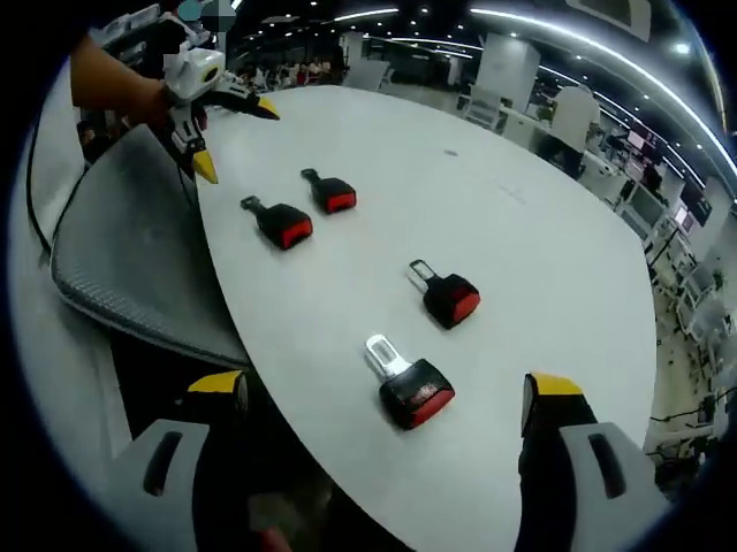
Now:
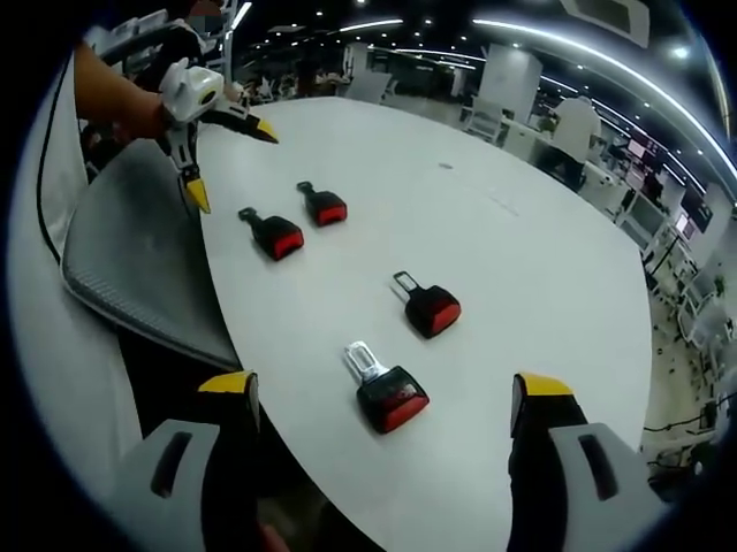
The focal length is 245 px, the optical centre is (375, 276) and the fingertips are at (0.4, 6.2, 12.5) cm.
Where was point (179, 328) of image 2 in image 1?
[177, 326]
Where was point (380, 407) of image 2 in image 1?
[404, 404]
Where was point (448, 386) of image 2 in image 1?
[471, 379]
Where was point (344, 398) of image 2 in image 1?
[367, 395]
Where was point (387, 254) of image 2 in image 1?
[399, 242]
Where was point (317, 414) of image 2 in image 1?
[337, 411]
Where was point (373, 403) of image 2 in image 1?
[398, 399]
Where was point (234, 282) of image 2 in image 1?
[240, 274]
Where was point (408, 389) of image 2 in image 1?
[433, 383]
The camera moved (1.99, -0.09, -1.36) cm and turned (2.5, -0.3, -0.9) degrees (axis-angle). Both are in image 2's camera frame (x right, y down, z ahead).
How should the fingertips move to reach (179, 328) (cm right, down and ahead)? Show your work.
Same point in image 1: (177, 326)
Lens distortion: too large to triangulate
Depth by eye ≈ 18.8 cm
Right of the camera ≈ -20.3 cm
Down from the camera ≈ 5.3 cm
Offset = (right, down, depth) - fingertips = (-20.3, 5.3, 18.8) - (0.4, 6.2, 12.5) = (-20.7, -0.9, 6.3) cm
Between the fingers? no
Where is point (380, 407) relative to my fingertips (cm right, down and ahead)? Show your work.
Same point in image 1: (404, 404)
Lens distortion: too large to triangulate
Depth by eye ≈ 18.6 cm
Right of the camera ≈ 0.4 cm
Down from the camera ≈ 11.1 cm
Offset = (right, down, depth) - fingertips = (0.4, 11.1, 18.6) - (0.4, 6.2, 12.5) = (0.0, 4.9, 6.1) cm
Between the fingers? no
